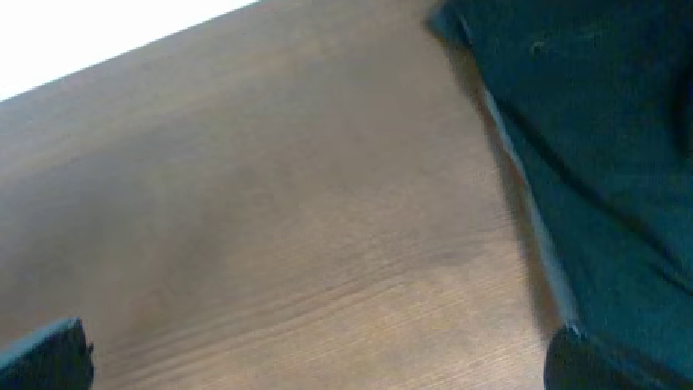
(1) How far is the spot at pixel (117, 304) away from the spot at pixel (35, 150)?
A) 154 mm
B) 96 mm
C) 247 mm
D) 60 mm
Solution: C)
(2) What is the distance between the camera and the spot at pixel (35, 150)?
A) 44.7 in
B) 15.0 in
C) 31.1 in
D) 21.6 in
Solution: D)
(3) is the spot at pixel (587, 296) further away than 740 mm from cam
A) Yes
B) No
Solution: B)
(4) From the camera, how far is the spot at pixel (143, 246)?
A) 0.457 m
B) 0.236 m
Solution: A)
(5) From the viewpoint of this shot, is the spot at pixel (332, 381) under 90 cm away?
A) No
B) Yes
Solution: B)
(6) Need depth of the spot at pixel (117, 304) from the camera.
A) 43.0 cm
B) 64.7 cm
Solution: A)
